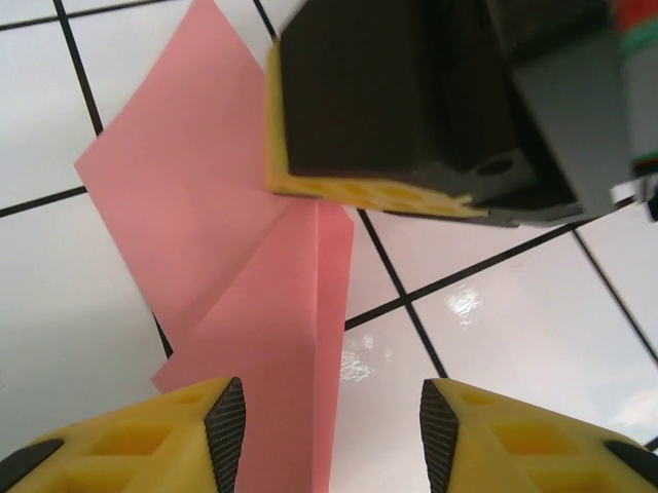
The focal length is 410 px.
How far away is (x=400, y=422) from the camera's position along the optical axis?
0.164 meters

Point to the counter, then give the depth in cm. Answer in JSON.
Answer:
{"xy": [514, 340], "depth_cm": 18.3}

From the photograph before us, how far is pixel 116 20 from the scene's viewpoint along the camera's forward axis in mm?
211

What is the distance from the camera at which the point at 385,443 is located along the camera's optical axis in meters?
0.161

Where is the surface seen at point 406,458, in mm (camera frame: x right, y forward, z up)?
(31, 160, -83)

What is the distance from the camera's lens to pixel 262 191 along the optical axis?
19.0 cm

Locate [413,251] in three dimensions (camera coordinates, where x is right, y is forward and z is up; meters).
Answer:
(0.041, 0.191, -0.001)

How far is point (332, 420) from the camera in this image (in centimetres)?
16.1

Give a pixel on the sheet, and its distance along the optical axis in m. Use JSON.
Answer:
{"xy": [227, 227], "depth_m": 0.182}

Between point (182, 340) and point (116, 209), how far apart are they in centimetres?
6.6

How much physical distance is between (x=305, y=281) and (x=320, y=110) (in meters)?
0.101

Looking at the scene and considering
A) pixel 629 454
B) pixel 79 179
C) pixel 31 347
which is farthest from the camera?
pixel 79 179

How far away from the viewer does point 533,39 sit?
3.9 centimetres

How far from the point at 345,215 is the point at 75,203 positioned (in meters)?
0.120

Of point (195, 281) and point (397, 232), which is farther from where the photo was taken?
point (397, 232)

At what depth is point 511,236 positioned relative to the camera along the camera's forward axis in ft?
0.658

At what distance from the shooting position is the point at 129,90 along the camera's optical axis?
7.81 inches

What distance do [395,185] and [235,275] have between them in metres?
0.111

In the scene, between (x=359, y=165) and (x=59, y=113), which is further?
(x=59, y=113)
